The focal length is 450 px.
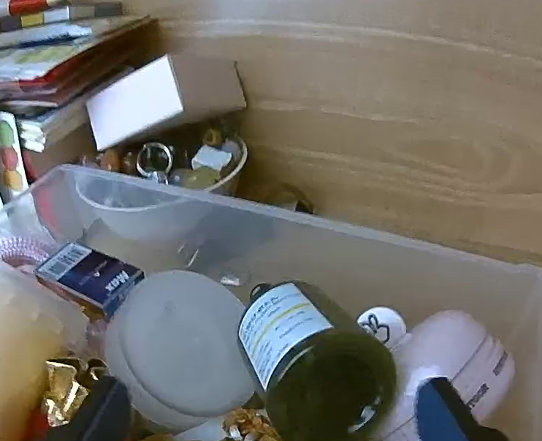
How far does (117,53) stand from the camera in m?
0.270

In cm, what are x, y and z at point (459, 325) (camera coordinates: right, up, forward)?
(6.5, -3.5, 14.2)

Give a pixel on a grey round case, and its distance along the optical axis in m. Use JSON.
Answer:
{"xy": [180, 344], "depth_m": 0.170}

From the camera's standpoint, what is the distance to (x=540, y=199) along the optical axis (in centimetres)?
25.0

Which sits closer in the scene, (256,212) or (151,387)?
(151,387)

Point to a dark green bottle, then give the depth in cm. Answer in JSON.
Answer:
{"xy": [322, 369], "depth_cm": 12.2}

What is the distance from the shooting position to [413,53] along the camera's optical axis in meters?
0.238

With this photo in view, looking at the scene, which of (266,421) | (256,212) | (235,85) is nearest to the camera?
(266,421)

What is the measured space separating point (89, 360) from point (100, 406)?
64 millimetres

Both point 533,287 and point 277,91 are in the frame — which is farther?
point 277,91

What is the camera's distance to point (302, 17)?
251mm

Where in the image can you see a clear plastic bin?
[519,296]

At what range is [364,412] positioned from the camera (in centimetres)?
12.6

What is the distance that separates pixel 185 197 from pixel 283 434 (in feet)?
0.393

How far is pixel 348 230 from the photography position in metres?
0.177

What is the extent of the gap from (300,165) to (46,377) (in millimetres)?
218

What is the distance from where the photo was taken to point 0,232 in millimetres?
193

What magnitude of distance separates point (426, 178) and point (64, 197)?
222 mm

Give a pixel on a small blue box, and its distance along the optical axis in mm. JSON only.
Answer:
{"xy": [92, 281], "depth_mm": 181}

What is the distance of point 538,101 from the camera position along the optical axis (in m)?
0.221

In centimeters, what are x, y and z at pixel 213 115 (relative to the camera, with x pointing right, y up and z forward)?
(-3.5, 6.5, 27.3)
